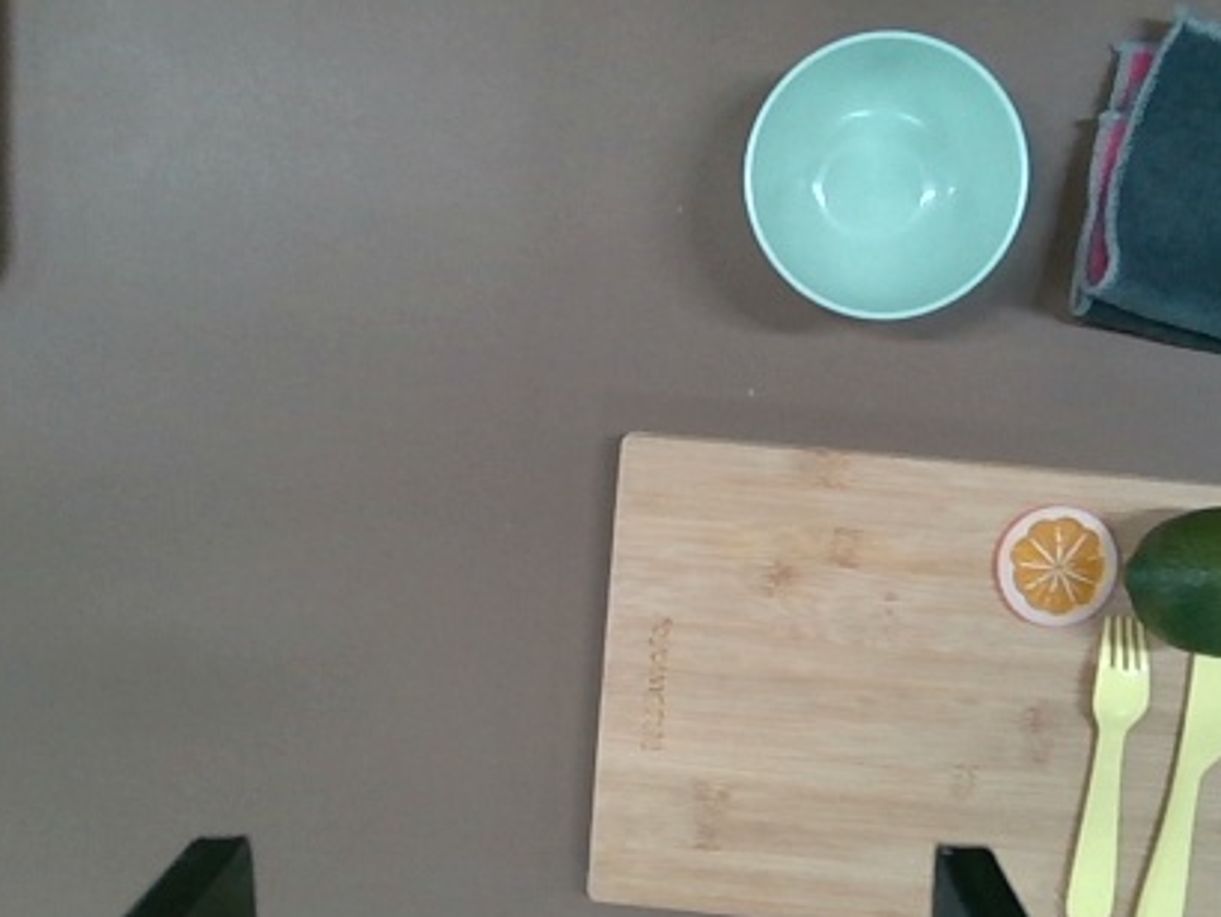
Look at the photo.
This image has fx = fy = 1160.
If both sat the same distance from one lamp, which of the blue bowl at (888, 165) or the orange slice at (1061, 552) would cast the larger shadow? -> the blue bowl
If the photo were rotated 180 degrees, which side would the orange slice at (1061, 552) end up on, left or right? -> left
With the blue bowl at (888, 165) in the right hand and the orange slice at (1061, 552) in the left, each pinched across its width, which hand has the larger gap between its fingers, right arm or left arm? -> right arm
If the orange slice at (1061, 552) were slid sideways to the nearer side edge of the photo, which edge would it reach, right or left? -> right
